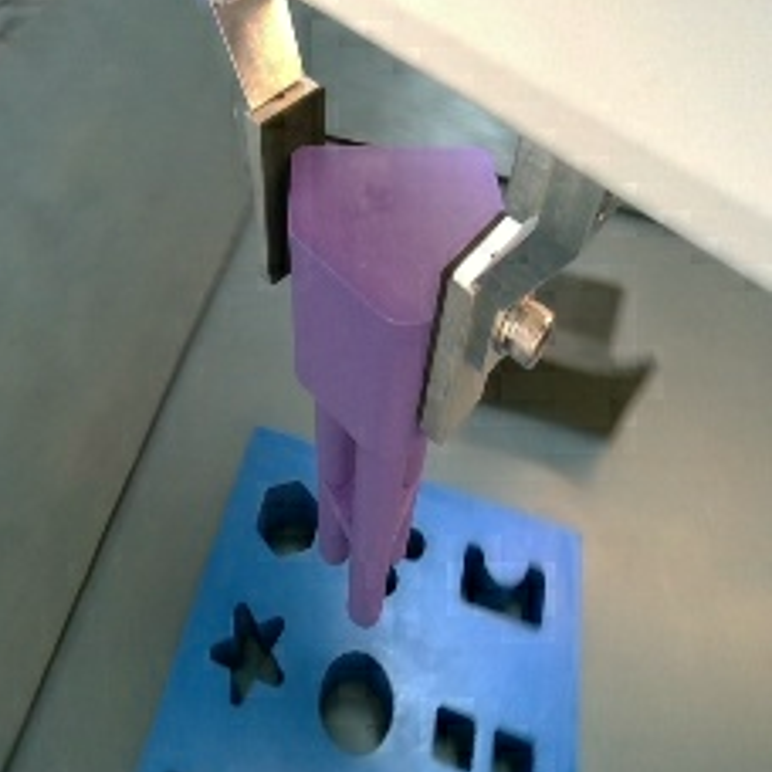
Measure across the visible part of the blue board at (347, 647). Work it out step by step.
True size ≈ 23.5 cm
Edges: (181, 644), (577, 652)
Size in pixels = √((577 − 181)² + (652 − 644)²) = 396 px
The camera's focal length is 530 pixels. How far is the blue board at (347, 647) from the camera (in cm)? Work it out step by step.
Depth = focal length × true size ÷ size in pixels = 530 × 23.5 ÷ 396 = 31.5 cm
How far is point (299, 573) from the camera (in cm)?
33.4
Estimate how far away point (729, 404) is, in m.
0.449
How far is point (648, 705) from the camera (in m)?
0.346
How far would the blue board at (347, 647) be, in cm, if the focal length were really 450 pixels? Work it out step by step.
Depth = focal length × true size ÷ size in pixels = 450 × 23.5 ÷ 396 = 26.7 cm
